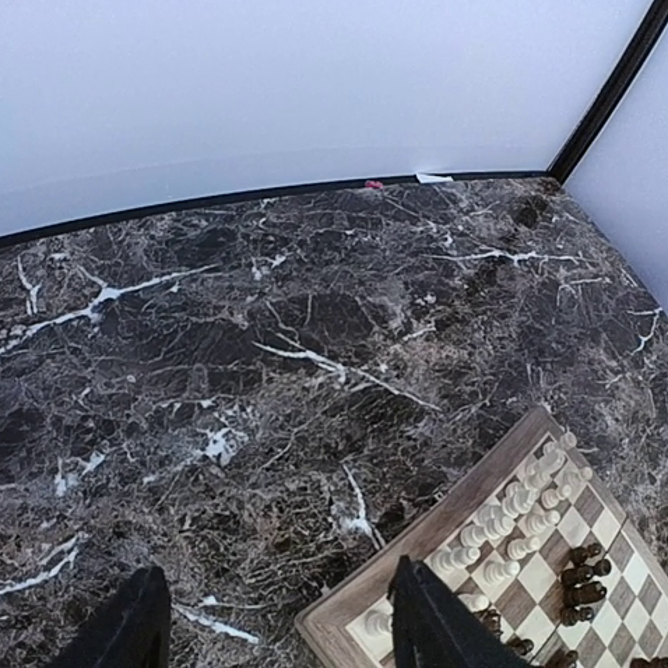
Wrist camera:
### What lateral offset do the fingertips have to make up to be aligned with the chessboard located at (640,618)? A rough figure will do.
right 32 cm

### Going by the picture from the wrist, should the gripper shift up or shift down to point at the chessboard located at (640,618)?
down

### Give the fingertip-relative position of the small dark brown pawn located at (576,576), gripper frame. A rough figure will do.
right 23 cm, then down 20 cm, then forward 12 cm

